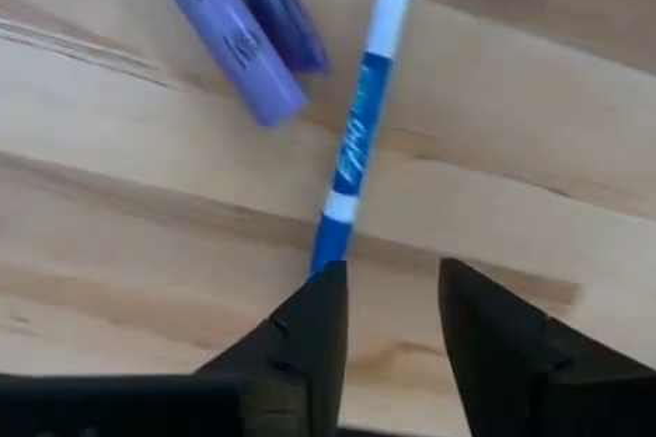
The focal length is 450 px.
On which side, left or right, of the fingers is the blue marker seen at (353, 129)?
That's left.
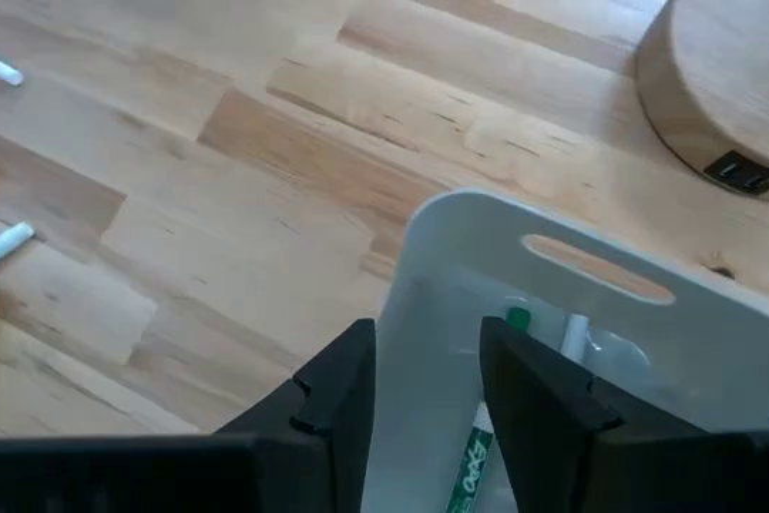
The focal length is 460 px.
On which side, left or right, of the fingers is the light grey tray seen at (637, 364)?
That's right.
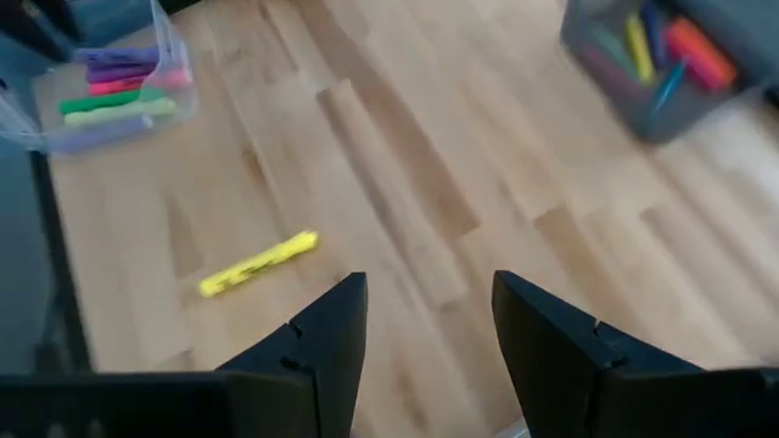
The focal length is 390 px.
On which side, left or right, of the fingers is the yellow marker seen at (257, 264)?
That's left.
